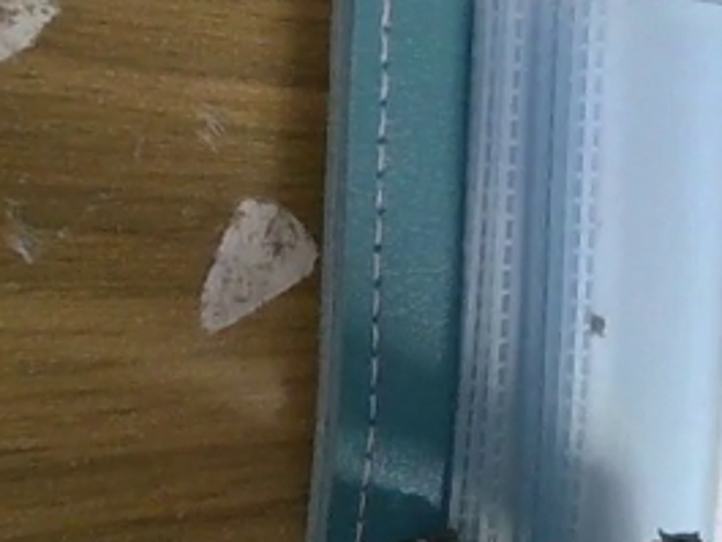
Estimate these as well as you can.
How far does the camera sit from the point at x=668, y=271, in inches? Return JSON. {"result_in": 3.6}
Any idea how far the point at x=273, y=88 is from the point at x=118, y=363, in inches? Return JSON. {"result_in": 1.0}
Under 6 inches from the camera, the point at x=118, y=363? Return JSON. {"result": true}
Estimate depth: the point at x=617, y=74. (in inches) Return JSON. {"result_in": 3.4}
Camera distance of the point at x=429, y=325, in inches? Return JSON. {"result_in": 3.6}
what is distance of the point at x=273, y=88 to the camera
(in inches) Return JSON. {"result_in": 3.5}
Judging from the image, how far is the point at x=429, y=325 from the point at x=25, y=521, in inches? Return JSON. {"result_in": 1.3}
How far back from the lens is the point at x=25, y=521, in inches? Return JSON. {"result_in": 3.4}
